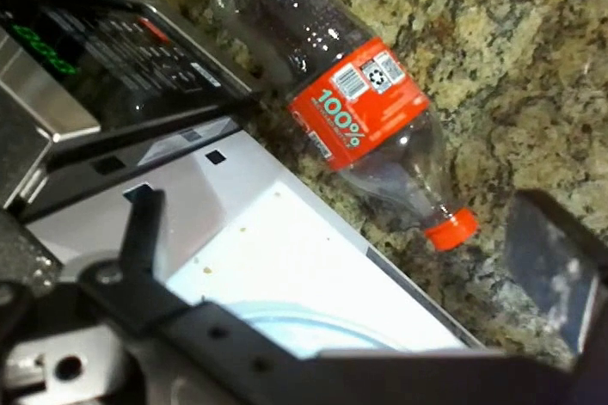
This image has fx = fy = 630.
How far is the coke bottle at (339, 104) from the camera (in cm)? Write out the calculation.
Actual size ≈ 7.1 cm
Endpoints: (304, 133), (398, 59)
Apparent size = sqrt((398 - 304)^2 + (133 - 59)^2) = 120 px
Depth = focal length * actual size / apparent size = 630 * 7.1 / 120 = 37.3 cm
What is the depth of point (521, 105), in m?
0.403
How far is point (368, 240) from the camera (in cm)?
44.4
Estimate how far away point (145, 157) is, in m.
0.261
